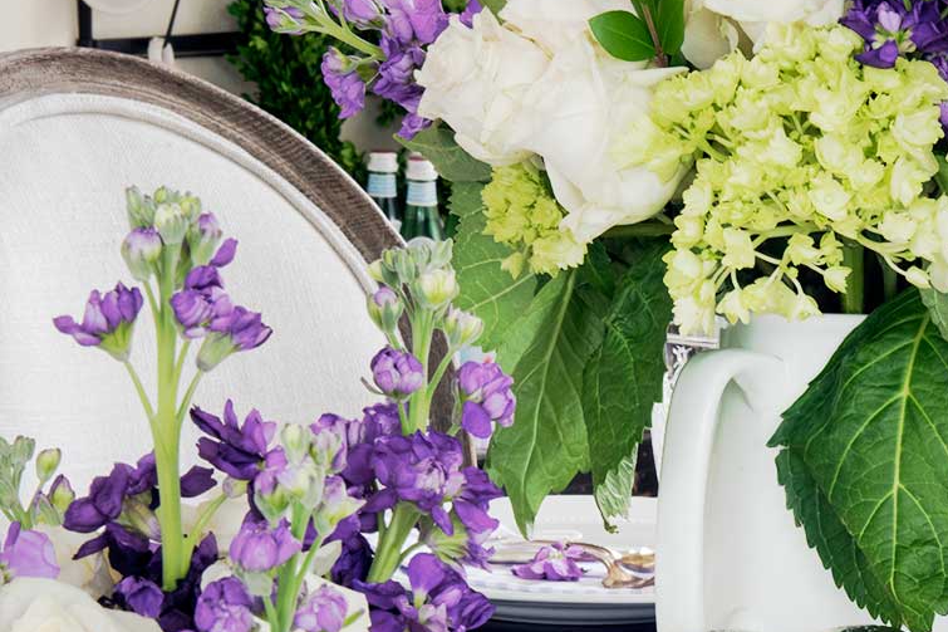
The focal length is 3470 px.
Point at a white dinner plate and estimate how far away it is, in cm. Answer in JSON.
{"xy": [578, 589], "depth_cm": 170.0}
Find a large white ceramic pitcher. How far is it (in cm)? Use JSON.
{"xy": [769, 544], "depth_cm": 137.8}
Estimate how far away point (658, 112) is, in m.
1.305
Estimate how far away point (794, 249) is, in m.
1.308
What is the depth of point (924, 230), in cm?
128.6
